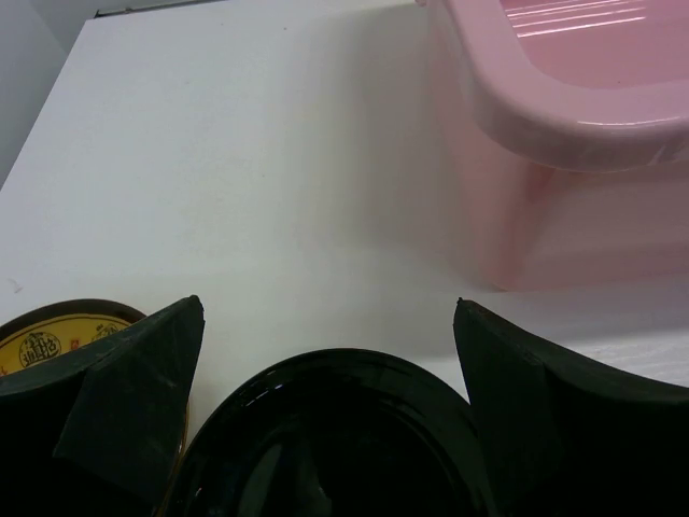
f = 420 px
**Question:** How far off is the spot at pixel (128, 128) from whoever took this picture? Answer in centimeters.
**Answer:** 34.5 cm

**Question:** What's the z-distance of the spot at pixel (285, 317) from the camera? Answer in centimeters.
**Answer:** 23.8 cm

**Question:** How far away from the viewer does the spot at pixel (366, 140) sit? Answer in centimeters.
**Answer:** 30.6 cm

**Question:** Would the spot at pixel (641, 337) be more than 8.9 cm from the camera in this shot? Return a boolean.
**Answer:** true

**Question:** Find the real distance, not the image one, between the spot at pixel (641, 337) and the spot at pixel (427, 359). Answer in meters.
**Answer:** 0.106 m

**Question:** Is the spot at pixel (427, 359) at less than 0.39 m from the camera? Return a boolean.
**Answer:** true

